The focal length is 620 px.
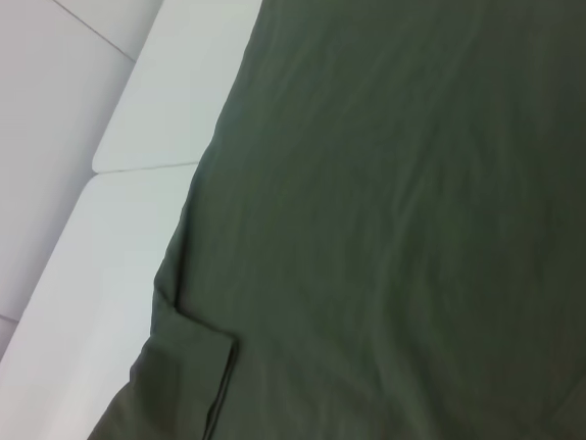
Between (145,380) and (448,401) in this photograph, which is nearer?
(448,401)

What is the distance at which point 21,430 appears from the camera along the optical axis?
631mm

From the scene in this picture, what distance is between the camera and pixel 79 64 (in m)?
0.83

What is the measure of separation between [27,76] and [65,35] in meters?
0.08

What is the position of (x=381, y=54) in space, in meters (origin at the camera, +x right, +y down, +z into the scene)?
(0.075, -0.140, 0.525)

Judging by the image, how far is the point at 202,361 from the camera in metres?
0.49

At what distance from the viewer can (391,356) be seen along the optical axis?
388 millimetres

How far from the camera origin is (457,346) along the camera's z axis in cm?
36.2

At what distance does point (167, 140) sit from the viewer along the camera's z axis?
0.71m

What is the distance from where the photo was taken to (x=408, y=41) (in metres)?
0.51

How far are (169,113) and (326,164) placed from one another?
299mm

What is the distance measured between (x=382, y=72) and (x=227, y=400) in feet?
0.95

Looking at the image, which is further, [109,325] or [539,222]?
[109,325]

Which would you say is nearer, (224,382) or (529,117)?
(529,117)

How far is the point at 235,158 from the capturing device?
1.969ft

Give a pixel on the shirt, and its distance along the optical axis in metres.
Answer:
(409, 206), 0.430 metres

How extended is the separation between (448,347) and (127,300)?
0.36 meters

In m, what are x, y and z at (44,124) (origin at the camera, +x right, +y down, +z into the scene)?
(-0.322, -0.124, 0.807)
